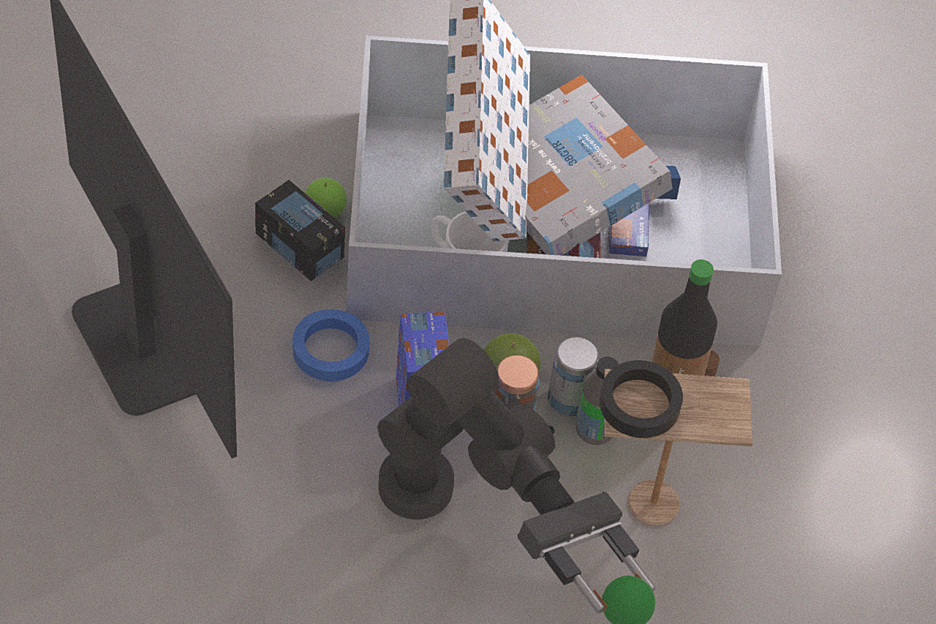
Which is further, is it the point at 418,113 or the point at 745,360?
the point at 418,113

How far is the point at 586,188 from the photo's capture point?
10.405 feet

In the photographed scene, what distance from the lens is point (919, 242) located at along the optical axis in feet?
10.972

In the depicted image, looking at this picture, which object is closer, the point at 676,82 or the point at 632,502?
the point at 632,502

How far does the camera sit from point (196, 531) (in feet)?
9.713

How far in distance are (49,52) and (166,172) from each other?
0.308 m

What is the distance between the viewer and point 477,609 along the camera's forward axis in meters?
2.918

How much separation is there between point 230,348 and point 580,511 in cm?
48.9

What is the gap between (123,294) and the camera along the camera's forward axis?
304.8 cm

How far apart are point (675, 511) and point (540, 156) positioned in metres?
0.563

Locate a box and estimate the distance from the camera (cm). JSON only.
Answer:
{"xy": [300, 230], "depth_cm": 318.7}

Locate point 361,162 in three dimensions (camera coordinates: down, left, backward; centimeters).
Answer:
(-21.6, 15.3, -319.7)

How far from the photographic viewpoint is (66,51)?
2.962m

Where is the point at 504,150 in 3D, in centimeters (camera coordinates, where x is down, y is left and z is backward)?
(-22.5, -5.2, -309.4)

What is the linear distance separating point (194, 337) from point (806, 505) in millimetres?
871

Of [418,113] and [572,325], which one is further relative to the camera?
[418,113]

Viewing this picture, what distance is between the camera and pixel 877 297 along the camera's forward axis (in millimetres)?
3277

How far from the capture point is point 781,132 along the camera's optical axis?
11.351 ft
